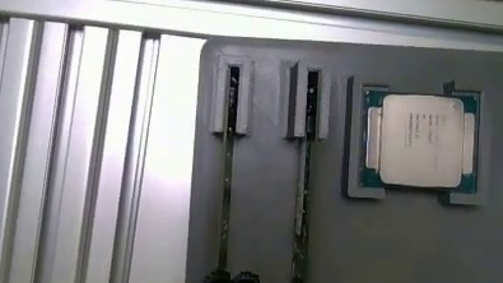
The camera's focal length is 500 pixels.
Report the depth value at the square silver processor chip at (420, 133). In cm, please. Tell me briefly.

The z-distance from the camera to the square silver processor chip at (420, 133) is 22.8 cm.

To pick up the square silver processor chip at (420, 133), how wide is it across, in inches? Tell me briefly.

In reality, the square silver processor chip at (420, 133) is 1.5 in wide.

